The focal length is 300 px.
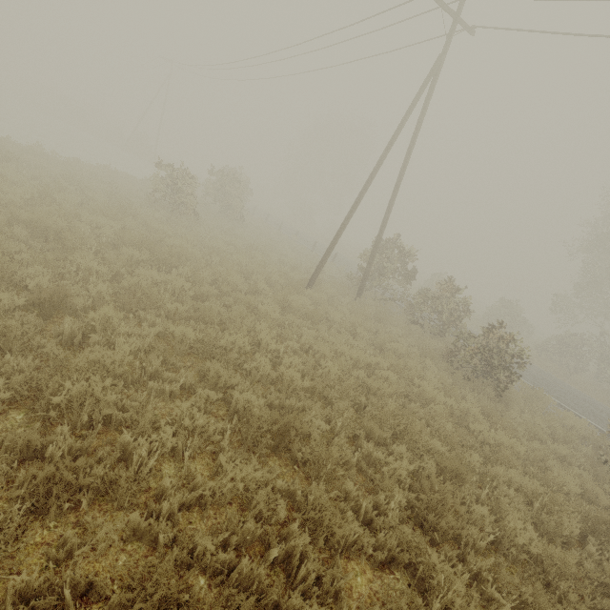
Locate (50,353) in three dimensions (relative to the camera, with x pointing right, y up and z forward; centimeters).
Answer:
(-344, -65, 412)

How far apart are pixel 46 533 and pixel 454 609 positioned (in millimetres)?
4005

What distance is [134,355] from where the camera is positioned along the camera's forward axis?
5.24 metres

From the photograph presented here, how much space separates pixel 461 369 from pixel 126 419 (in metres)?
11.7

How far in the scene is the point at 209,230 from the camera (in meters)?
15.5

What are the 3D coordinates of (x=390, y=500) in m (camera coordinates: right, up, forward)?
(1.22, -2.81, 4.38)

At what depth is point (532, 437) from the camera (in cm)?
889

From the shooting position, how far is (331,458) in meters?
4.17

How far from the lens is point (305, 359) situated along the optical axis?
6824 mm

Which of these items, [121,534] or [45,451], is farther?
[45,451]

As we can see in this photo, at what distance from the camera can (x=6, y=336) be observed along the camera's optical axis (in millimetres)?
4035

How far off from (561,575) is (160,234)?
1219 cm

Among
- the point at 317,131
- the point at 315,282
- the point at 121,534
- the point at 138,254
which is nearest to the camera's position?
the point at 121,534

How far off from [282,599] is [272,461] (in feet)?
5.31

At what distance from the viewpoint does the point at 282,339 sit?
26.6 feet

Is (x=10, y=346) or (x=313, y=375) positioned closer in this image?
(x=10, y=346)

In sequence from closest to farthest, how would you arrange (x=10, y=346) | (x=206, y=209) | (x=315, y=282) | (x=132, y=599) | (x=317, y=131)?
(x=132, y=599), (x=10, y=346), (x=315, y=282), (x=206, y=209), (x=317, y=131)

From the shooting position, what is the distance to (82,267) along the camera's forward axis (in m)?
6.21

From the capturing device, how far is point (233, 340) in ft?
19.9

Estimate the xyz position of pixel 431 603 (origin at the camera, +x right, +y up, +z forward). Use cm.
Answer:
(141, -334, 341)
